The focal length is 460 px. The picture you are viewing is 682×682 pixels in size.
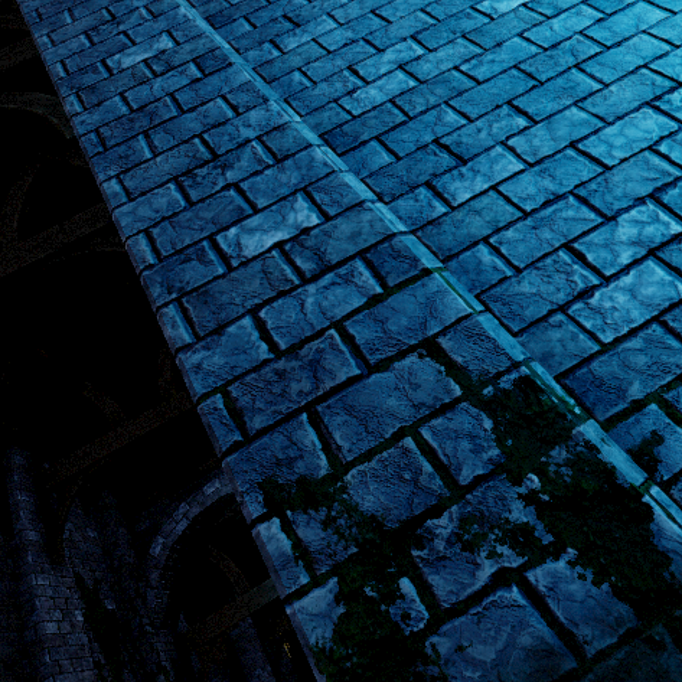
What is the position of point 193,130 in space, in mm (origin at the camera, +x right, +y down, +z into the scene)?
(-597, -845, 1909)

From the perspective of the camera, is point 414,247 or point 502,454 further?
point 414,247

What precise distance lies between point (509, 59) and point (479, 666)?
2.52 metres

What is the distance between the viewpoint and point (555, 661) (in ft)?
2.74

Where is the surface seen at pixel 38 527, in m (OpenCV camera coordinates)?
(-5.07, 3.12, 7.37)

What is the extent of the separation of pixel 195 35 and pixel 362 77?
839 millimetres

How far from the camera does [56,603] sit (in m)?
6.77

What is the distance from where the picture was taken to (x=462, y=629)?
0.88 meters

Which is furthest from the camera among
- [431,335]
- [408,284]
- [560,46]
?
[560,46]

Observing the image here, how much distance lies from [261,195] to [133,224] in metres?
0.48

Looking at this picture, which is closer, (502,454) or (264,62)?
(502,454)

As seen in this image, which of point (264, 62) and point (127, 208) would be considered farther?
point (264, 62)

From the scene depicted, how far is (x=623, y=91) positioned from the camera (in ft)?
6.86

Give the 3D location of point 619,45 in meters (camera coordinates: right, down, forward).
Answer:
(1.28, -1.35, 2.26)

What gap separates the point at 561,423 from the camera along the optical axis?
1072mm

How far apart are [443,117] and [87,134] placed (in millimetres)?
1568

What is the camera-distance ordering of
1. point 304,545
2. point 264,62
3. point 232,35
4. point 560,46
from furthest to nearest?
point 232,35, point 264,62, point 560,46, point 304,545

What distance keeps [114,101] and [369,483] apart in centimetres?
207

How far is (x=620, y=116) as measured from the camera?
2.01 meters

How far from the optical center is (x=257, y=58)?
8.86 feet

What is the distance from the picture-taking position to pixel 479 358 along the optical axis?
1.19m

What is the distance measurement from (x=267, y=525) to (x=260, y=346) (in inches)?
19.4

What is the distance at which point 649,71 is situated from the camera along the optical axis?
2.13 metres
